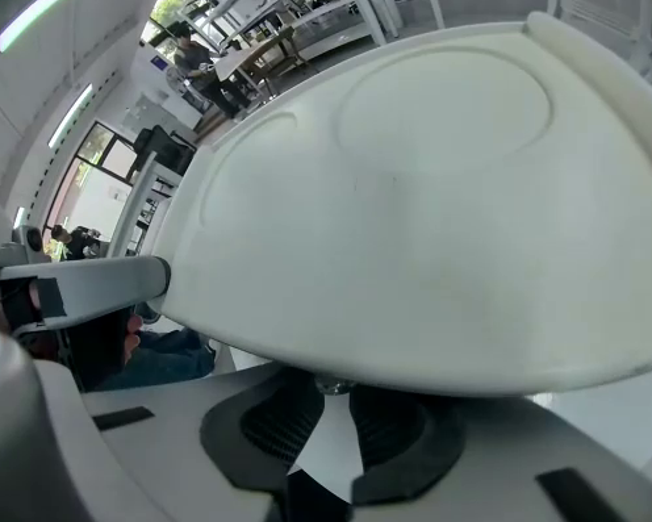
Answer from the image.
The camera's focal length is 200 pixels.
pixel (162, 309) depth value	12 centimetres
pixel (339, 208)/pixel (296, 76) closer to camera	Pixel (339, 208)
shallower of pixel (288, 179) and pixel (410, 105)	Pixel (410, 105)
